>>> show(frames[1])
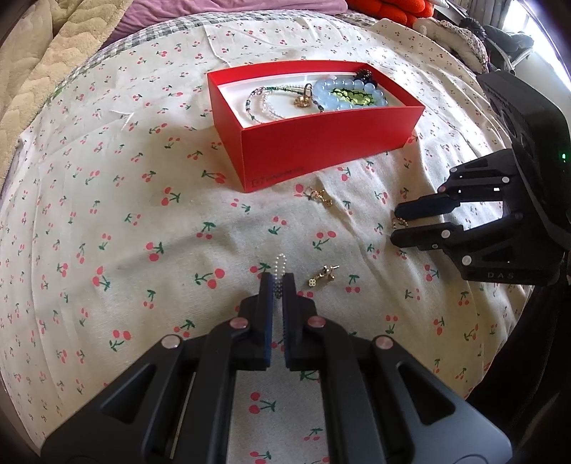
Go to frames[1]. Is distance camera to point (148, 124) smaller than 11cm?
No.
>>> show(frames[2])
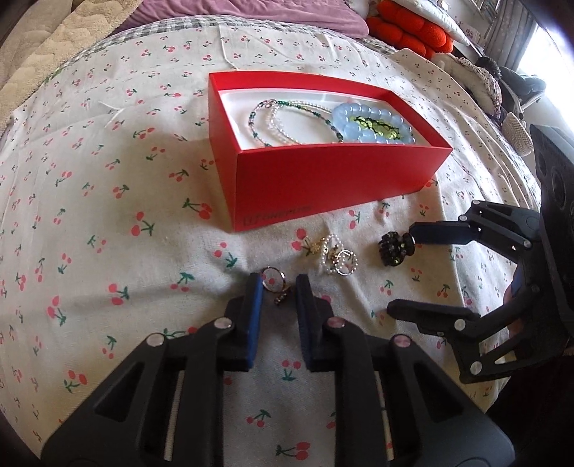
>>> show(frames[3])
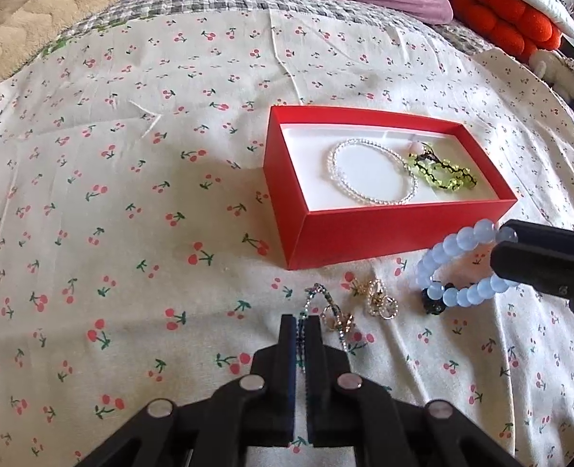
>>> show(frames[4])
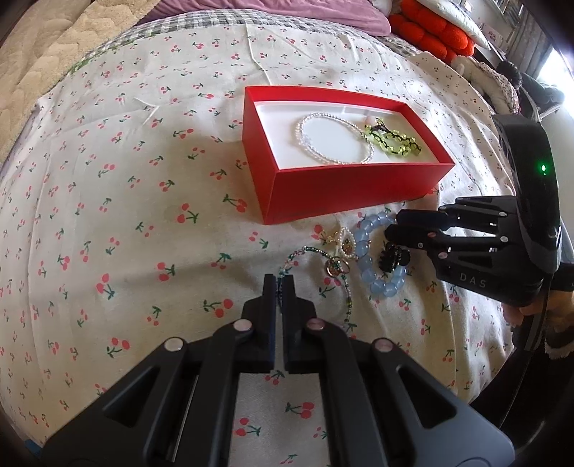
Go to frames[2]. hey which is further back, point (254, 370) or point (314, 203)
Point (314, 203).
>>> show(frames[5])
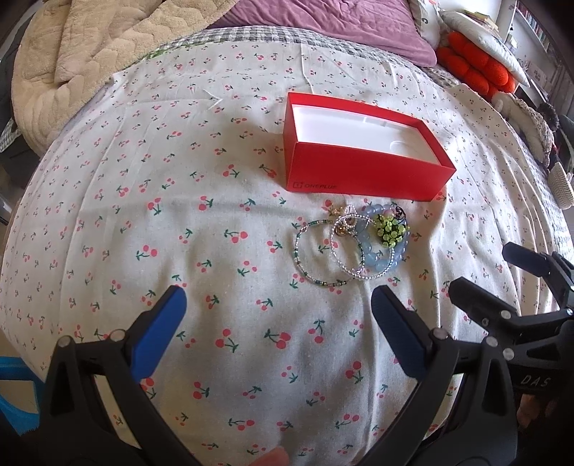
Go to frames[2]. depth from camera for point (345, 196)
Roughly 13.7cm.
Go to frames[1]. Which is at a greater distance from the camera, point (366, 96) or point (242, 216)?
Point (366, 96).
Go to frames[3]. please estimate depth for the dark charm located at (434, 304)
Roughly 18.2cm.
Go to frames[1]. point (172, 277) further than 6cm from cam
Yes.
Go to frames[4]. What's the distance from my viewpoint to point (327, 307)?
Roughly 14.2cm.
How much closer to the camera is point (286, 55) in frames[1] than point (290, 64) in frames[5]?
7.7cm.
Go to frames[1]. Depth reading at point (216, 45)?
Roughly 26.6cm.
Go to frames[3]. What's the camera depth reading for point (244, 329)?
Roughly 15.7cm.
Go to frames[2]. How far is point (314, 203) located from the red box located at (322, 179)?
Roughly 2.2cm.
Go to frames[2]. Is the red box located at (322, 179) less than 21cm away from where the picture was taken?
Yes.
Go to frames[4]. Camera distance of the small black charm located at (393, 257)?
Roughly 15.8cm.
